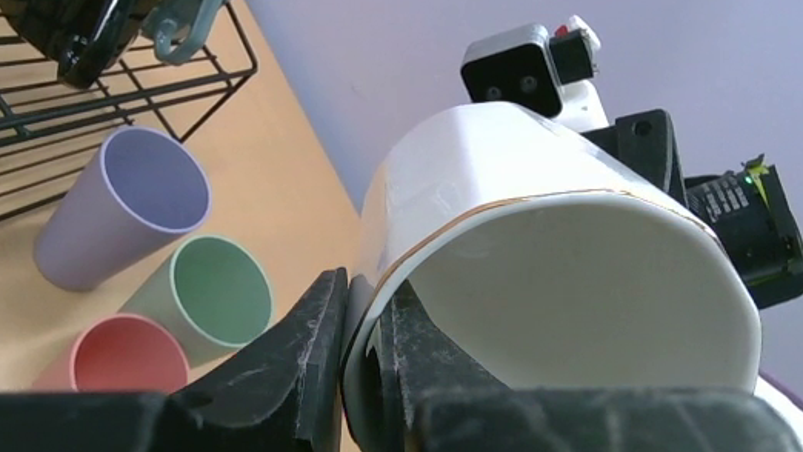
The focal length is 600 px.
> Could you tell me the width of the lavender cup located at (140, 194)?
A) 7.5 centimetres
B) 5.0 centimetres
A
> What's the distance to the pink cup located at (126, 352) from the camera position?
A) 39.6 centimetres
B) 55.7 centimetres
A
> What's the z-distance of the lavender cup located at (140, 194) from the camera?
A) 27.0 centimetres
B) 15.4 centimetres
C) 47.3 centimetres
C
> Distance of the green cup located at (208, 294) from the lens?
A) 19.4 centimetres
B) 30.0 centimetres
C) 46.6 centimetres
C
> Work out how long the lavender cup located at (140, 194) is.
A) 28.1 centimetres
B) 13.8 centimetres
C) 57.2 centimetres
B
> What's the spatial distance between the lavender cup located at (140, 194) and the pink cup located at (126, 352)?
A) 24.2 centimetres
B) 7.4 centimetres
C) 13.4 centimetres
C
